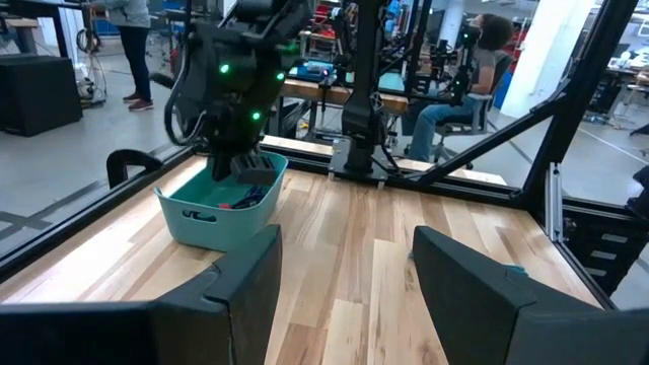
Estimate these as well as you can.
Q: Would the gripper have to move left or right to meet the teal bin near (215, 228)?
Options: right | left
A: left
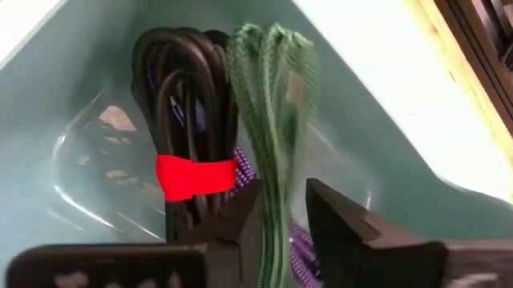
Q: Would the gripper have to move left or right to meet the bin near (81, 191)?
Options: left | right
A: left
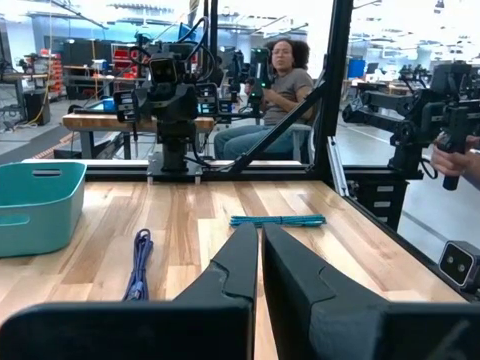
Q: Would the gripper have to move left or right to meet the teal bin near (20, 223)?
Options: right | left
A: left
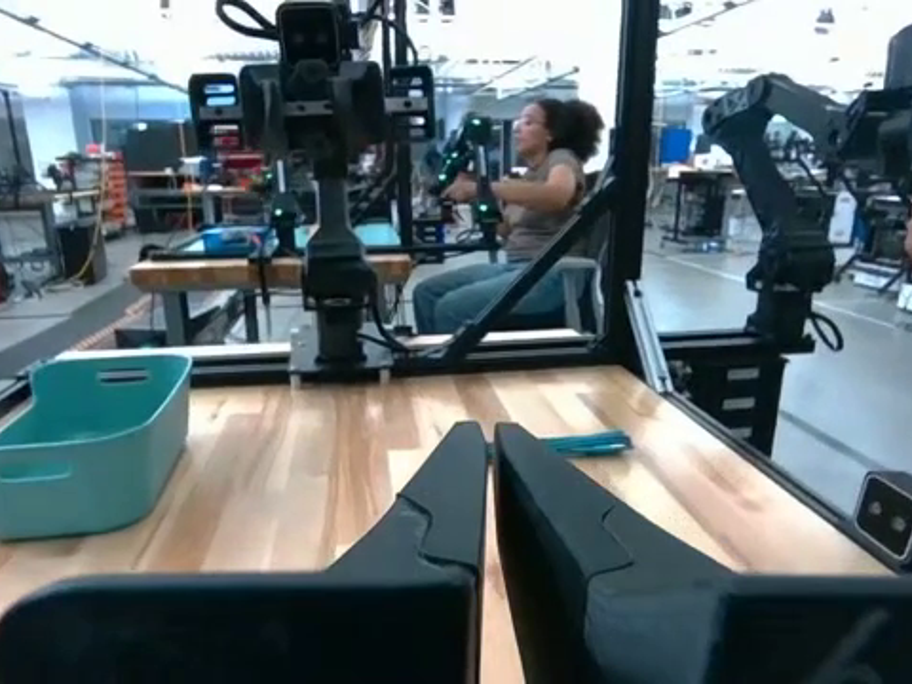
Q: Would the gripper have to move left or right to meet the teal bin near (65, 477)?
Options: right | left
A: left
